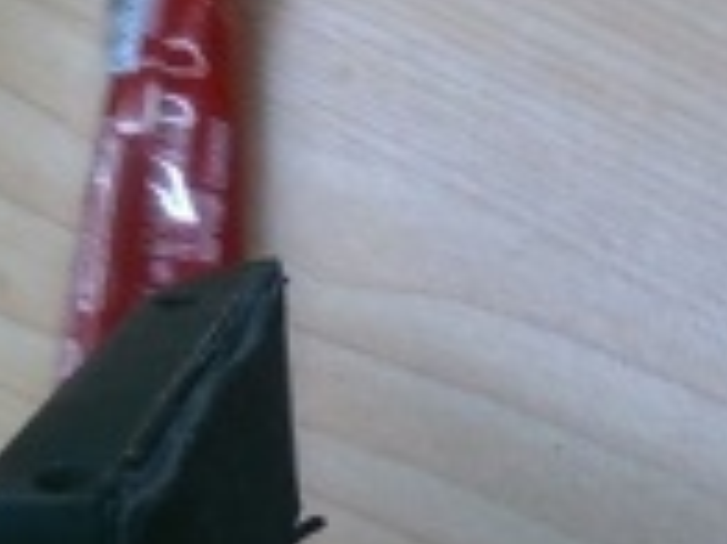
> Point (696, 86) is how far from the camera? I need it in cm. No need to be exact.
16cm
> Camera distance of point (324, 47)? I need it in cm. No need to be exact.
17cm
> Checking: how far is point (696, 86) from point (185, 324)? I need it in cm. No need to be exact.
10cm
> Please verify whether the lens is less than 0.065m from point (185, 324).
No
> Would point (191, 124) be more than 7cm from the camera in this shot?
Yes
